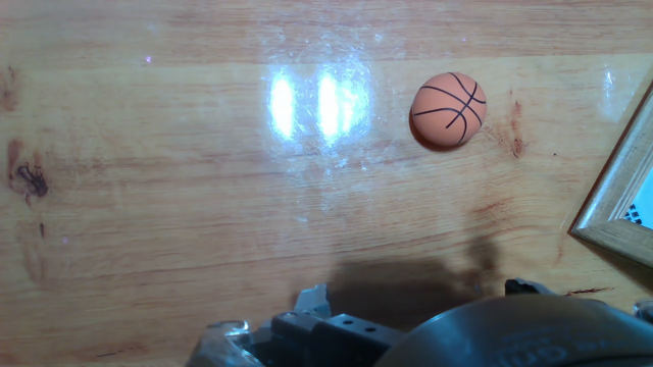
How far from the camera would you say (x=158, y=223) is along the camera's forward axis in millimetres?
428

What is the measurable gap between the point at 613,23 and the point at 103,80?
46.7 centimetres

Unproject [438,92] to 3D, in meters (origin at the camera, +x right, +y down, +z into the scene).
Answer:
(0.084, -0.076, 0.370)

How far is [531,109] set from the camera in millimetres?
423

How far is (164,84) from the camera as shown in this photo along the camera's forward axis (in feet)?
1.391

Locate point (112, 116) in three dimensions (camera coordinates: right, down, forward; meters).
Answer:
(-0.202, -0.064, 0.425)

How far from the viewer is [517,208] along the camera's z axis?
1.395 ft

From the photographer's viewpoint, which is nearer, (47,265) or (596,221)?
(596,221)

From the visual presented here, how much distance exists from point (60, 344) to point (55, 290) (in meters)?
0.051

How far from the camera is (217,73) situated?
42.3cm

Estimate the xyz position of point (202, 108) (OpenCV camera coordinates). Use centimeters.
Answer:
(-12.0, -7.2, 42.4)

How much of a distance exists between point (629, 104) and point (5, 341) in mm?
618

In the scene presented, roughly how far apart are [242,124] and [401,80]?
0.497 feet

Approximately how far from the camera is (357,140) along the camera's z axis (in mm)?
424

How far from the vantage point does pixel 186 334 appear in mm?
431

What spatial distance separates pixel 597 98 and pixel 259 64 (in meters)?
0.309

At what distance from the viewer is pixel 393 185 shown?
42.5 cm

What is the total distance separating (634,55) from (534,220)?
0.175 metres

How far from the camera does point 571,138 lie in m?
0.423
